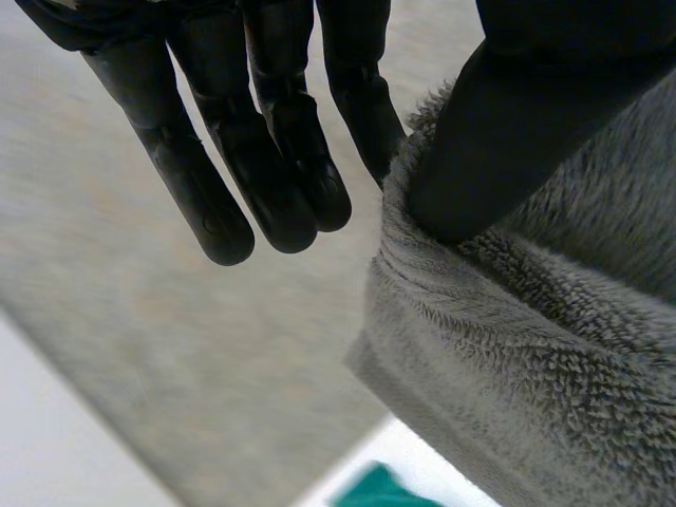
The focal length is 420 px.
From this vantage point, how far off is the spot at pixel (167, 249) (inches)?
That's 26.7 in.

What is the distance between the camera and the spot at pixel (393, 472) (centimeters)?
The depth is 59.0 cm.

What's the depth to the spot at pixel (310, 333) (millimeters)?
Looks like 721 mm.

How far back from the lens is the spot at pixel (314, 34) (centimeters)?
72.6 cm or so.

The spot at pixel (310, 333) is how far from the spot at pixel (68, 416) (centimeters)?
Around 38.5 cm.

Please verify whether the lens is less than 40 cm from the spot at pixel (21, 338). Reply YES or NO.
NO

